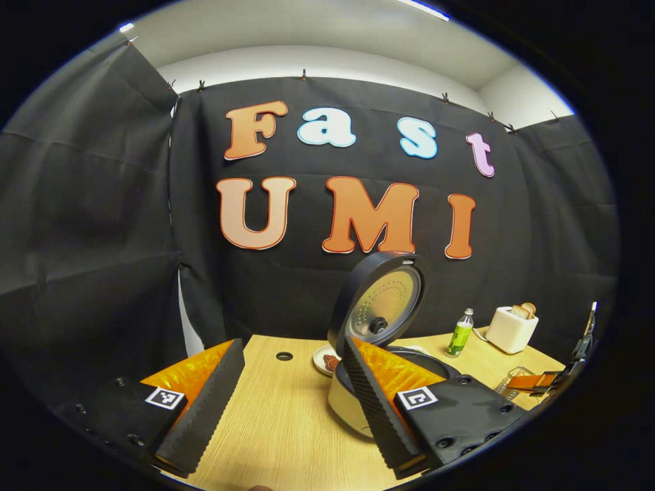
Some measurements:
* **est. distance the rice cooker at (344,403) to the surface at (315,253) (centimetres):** 59.1
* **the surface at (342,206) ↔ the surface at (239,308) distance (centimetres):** 65.9
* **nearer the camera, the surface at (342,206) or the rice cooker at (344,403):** rice cooker at (344,403)
